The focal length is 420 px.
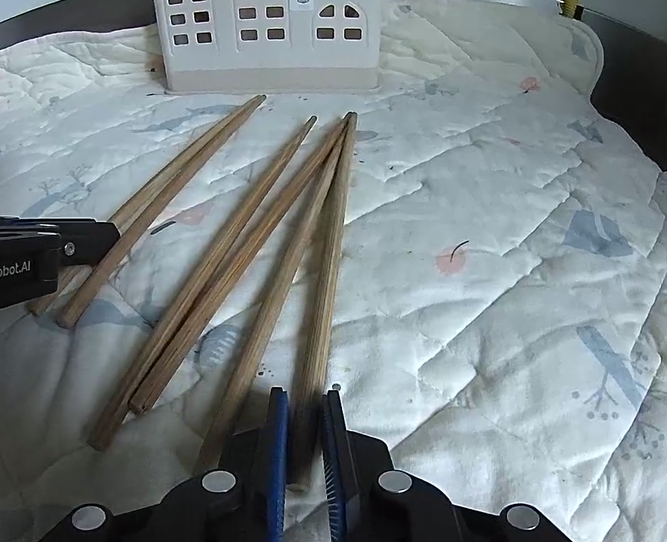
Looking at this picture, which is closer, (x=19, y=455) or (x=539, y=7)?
(x=19, y=455)

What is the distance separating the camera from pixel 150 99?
0.330 meters

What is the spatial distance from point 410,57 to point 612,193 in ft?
0.775

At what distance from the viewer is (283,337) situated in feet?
0.477

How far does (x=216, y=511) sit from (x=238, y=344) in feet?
0.261

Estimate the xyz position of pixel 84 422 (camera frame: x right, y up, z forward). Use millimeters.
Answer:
(-82, -50, 115)

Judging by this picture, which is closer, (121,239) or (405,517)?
(405,517)

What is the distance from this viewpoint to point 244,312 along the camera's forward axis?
154mm

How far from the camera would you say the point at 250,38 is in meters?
0.302

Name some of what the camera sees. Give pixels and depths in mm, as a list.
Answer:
- mat [538,277]: 174 mm

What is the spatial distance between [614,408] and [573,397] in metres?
0.020

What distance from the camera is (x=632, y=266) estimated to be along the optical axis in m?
0.183

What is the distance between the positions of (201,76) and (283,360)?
29.3cm

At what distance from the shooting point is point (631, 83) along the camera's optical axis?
1.238 feet

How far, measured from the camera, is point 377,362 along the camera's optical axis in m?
0.139

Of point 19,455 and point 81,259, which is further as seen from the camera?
point 81,259

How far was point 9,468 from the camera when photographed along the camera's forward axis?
9.8 centimetres

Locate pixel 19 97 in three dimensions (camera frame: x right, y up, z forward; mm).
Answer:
(-365, 216, 364)
